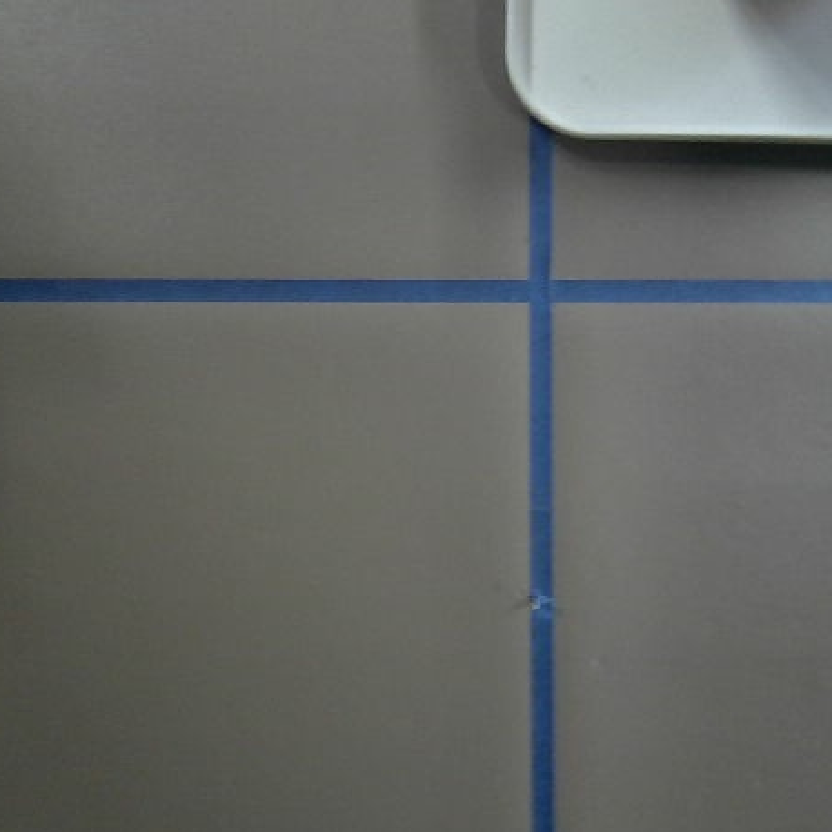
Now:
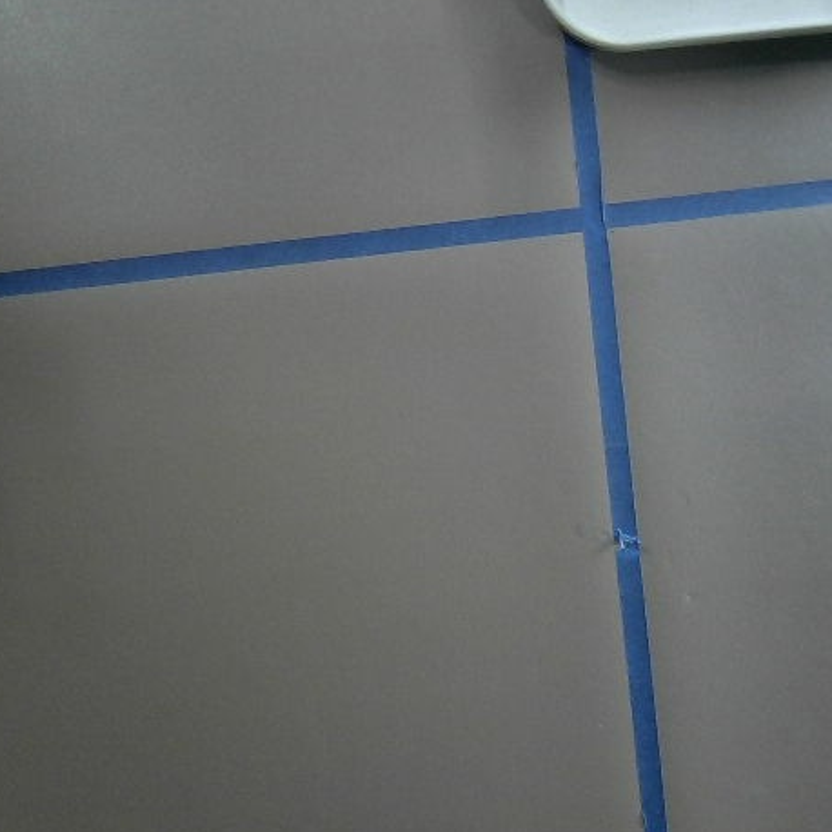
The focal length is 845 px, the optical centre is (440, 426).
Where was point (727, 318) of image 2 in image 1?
[658, 400]
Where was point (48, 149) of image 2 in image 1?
[28, 168]
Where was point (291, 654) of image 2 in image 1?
[206, 677]
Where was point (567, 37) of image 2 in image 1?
[532, 119]
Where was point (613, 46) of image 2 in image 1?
[573, 133]
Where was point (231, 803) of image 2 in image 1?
[132, 816]
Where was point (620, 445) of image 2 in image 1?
[544, 510]
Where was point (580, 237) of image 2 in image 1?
[525, 307]
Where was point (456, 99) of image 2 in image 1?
[423, 164]
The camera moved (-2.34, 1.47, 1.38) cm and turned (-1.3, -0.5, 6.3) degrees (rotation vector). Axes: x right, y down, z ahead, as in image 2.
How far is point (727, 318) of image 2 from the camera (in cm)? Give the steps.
Same point in image 1: (658, 400)
Lens distortion: small
Corrected for the turn = (658, 400) rotated by (1.3, 0.5, -6.3) degrees = (661, 356)
Parallax in x = 661 − 727 = -66 px
Pixels from centre = 661 − 440 = 221 px
Depth = (focal length × move right − pixels from centre × move ahead) / parallax = (845 × (-2.34) − 221 × 1.38) / (-66) = (-1977.3 − 304.98) / (-66) = -2282.28 / (-66) = 34.6 cm
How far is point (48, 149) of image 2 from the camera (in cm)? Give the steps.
Same point in image 1: (28, 168)
Lens distortion: small
Corrected for the turn = (28, 168) rotated by (1.3, 0.5, -6.3) degrees = (8, 195)
Parallax in y = 195 − 149 = 46 px
Pixels from centre = 195 − 426 = -231 px
Depth = (focal length × move down − pixels from centre × move ahead) / parallax = (845 × 1.47 − (-231) × 1.38) / 46 = (1242.15 − (-318.78)) / 46 = 1560.93 / 46 = 33.9 cm
